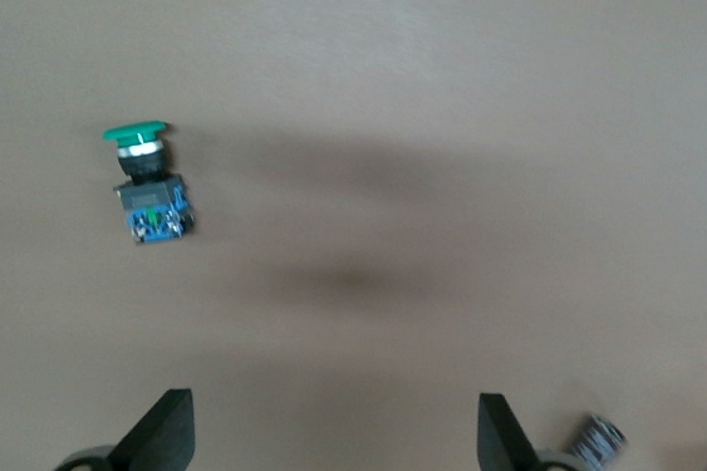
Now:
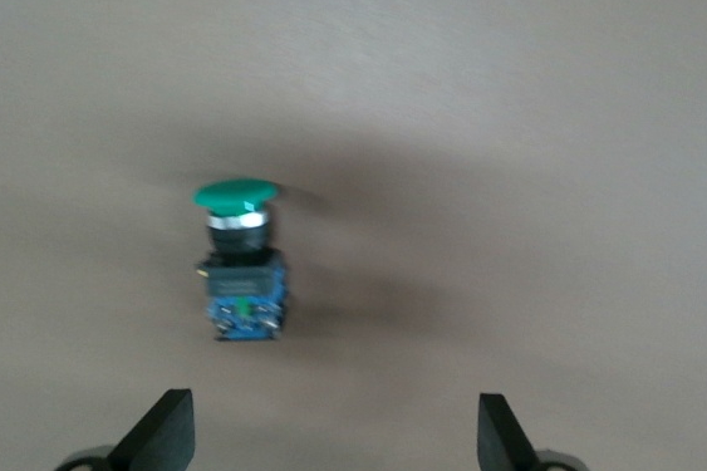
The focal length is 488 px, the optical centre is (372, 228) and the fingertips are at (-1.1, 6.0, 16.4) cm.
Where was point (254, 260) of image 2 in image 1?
[155, 179]
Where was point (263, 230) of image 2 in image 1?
[158, 155]
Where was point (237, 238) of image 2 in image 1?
[139, 162]
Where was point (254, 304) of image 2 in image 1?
[160, 212]
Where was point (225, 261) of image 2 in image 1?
[134, 182]
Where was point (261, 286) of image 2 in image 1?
[162, 197]
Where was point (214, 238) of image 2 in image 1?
[122, 165]
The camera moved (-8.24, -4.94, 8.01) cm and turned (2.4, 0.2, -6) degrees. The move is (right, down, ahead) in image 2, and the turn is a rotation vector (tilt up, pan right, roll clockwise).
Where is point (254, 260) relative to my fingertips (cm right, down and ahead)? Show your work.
In image 1: (155, 179)
Lens distortion: small
With the camera's turn undone = (155, 179) rotated by (-2.4, -0.2, 6) degrees = (159, 177)
Shift in x = 159 - 254 = -95 px
Pixels from centre = 159 - 372 = -213 px
Depth = (focal length * move right - pixels from centre * move ahead) / shift = (488 * (-8.24) - (-213) * 8.01) / (-95) = (-4021.12 - (-1706.13)) / (-95) = -2314.99 / (-95) = 24.4 cm
Right of the camera = (x - centre x) * depth / focal length = (254 - 372) * 24.4 / 488 = -5.9 cm
Down from the camera = (y - centre y) * depth / focal length = (260 - 228) * 24.4 / 488 = 1.6 cm
Offset = (right, down, depth) - fingertips = (-5.9, 1.6, 24.4) - (-1.1, 6.0, 16.4) = (-4.8, -4.4, 8.0) cm
Would the fingertips close on that exact spot? no
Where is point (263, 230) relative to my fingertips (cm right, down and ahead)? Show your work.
In image 1: (158, 155)
Lens distortion: small
With the camera's turn undone = (158, 155) rotated by (-2.4, -0.2, 6) degrees = (165, 154)
Shift in x = 165 - 263 = -98 px
Pixels from centre = 165 - 372 = -207 px
Depth = (focal length * move right - pixels from centre * move ahead) / shift = (488 * (-8.24) - (-207) * 8.01) / (-98) = (-4021.12 - (-1658.07)) / (-98) = -2363.05 / (-98) = 24.1 cm
Right of the camera = (x - centre x) * depth / focal length = (263 - 372) * 24.1 / 488 = -5.4 cm
Down from the camera = (y - centre y) * depth / focal length = (230 - 228) * 24.1 / 488 = 0.1 cm
Offset = (right, down, depth) - fingertips = (-5.4, 0.1, 24.1) - (-1.1, 6.0, 16.4) = (-4.3, -5.9, 7.7) cm
Would the fingertips close on that exact spot? no
